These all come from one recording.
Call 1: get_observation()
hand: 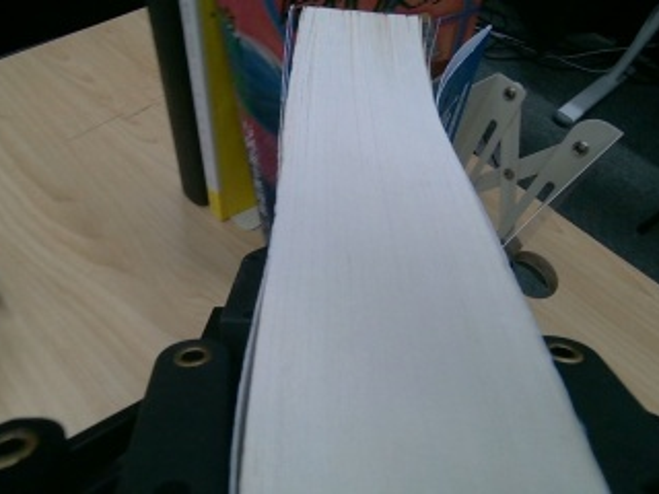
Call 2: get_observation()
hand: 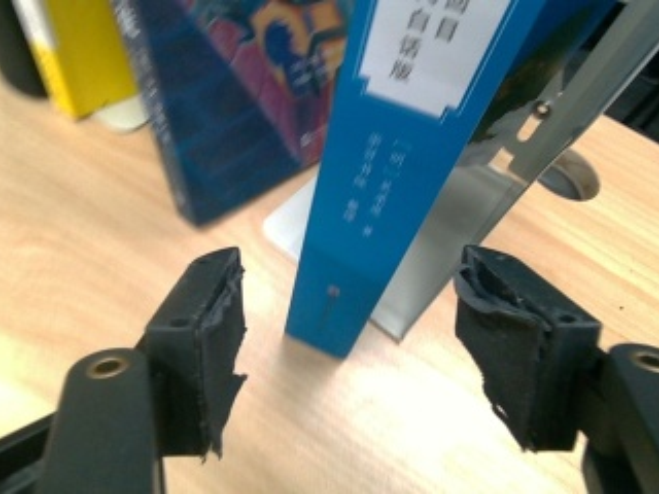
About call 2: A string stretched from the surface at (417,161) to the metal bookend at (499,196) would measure 7.0 inches.
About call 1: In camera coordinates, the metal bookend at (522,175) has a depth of 12.9 inches.
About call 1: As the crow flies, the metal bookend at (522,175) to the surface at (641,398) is 8.0 inches.
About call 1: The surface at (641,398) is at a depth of 14.1 inches.
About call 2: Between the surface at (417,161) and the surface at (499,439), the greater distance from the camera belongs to the surface at (499,439).
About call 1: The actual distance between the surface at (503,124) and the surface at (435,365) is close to 11.5 inches.
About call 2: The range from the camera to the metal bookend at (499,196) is 10.0 inches.
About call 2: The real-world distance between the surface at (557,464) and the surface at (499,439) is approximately 1.0 inches.
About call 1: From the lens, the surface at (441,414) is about 2.4 inches away.
